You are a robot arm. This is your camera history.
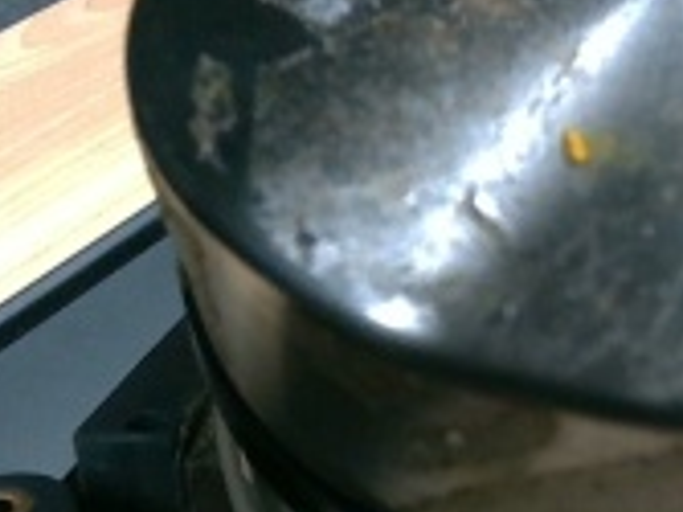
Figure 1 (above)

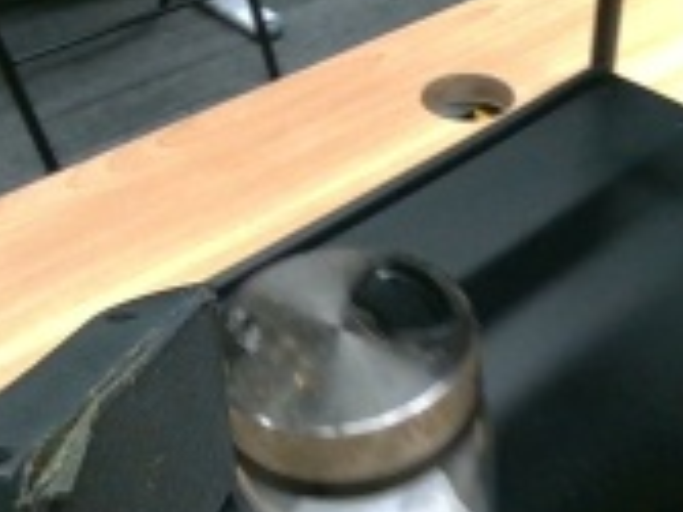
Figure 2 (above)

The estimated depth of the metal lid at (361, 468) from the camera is 6 inches.
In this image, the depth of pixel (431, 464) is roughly 7 inches.
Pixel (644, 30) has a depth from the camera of 20 inches.
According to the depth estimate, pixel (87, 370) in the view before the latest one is 10 inches from the camera.
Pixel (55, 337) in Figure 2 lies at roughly 14 inches from the camera.
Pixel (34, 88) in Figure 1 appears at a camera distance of 13 inches.
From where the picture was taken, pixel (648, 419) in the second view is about 11 inches away.
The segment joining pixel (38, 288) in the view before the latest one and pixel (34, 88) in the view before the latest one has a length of 4 inches.
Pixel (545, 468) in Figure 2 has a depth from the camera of 10 inches.
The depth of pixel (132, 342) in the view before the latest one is 10 inches.
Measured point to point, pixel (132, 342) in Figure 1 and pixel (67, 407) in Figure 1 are 1 inch apart.
